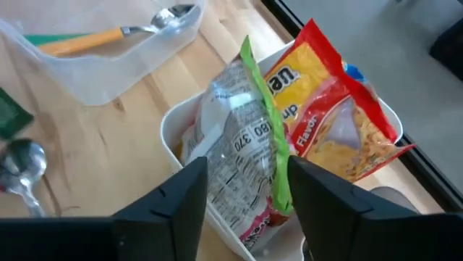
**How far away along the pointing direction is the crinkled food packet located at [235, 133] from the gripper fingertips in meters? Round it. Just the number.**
0.04

